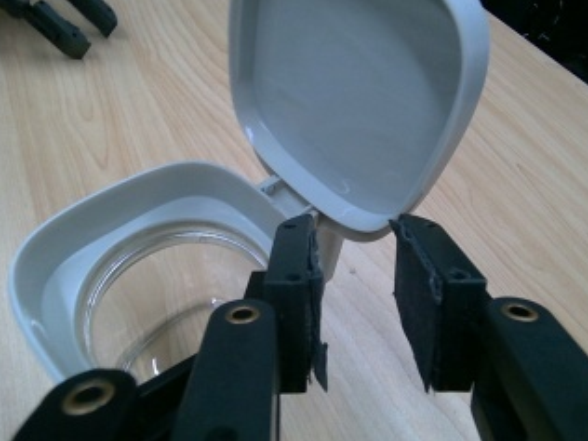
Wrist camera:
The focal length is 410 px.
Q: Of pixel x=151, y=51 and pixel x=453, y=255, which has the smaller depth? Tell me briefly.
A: Pixel x=453, y=255.
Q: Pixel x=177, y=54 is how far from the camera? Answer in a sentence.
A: I'd say 0.356 m.
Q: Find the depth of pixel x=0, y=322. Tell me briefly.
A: Around 0.205 m.
